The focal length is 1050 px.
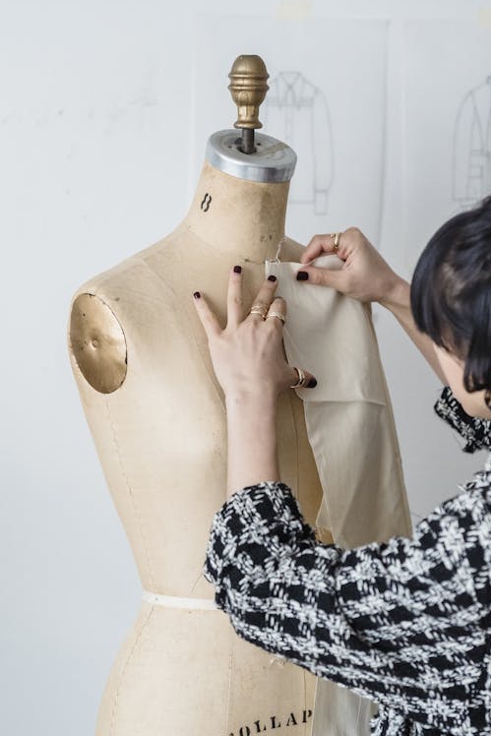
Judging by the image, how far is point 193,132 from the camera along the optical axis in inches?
81.6

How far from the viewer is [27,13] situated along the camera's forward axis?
80.4 inches

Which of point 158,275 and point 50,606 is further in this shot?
point 50,606

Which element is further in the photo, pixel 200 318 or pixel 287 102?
pixel 287 102

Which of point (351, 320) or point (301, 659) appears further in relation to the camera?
point (351, 320)

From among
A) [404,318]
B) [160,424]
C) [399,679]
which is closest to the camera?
[399,679]

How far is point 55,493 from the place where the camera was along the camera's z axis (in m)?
2.17

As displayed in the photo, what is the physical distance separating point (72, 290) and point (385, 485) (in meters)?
1.00

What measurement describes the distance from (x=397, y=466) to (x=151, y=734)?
1.45ft

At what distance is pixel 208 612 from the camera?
1.23 meters

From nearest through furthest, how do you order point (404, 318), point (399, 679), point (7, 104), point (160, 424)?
point (399, 679), point (160, 424), point (404, 318), point (7, 104)

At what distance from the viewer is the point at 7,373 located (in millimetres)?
2127

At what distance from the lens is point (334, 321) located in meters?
1.34

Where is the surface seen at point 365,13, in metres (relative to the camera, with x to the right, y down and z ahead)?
(0.25, -0.73, 2.12)

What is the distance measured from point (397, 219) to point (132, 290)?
107 centimetres

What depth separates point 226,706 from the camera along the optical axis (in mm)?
1203

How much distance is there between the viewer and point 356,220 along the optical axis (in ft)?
6.97

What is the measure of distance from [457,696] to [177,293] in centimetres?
56

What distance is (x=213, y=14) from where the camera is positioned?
2.07 m

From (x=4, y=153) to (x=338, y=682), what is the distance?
4.67 ft

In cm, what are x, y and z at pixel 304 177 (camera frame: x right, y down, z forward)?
(12, -39, 212)

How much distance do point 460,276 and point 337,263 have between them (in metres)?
0.45

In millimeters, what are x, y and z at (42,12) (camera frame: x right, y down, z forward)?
(-401, -704, 2047)
